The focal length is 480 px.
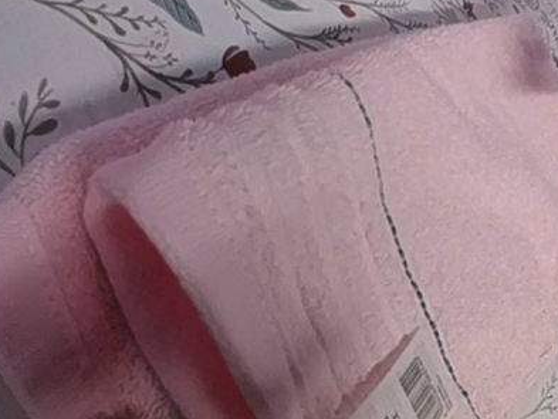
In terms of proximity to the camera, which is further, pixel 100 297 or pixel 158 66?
pixel 158 66

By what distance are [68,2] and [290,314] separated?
9.5 cm

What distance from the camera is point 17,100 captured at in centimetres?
9.8

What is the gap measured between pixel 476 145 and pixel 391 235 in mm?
64

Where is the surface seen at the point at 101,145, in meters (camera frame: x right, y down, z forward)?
(-0.036, -0.013, 0.092)

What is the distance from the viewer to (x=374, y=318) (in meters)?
0.122

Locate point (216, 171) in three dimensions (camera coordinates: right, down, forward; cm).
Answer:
(-1.2, -0.7, 9.1)

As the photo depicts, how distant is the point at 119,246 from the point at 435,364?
0.325 feet

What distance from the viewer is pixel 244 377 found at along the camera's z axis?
89 mm

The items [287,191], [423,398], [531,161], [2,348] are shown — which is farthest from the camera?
[531,161]

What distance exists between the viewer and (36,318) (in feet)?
0.256

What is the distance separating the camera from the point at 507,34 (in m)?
0.211

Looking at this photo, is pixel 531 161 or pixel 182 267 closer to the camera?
pixel 182 267

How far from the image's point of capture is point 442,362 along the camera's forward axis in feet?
0.448

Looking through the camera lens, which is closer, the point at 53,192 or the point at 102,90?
the point at 53,192

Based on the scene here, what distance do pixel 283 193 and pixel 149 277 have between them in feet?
0.110

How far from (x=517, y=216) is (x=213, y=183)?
14.6 cm

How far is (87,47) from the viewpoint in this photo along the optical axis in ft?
0.364

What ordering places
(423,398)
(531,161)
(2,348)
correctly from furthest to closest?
(531,161), (423,398), (2,348)

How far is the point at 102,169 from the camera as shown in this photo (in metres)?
0.083

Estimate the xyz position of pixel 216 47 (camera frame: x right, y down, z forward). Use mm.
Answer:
(-19, -47, 135)

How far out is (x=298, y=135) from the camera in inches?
4.23

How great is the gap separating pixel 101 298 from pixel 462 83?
14.9cm
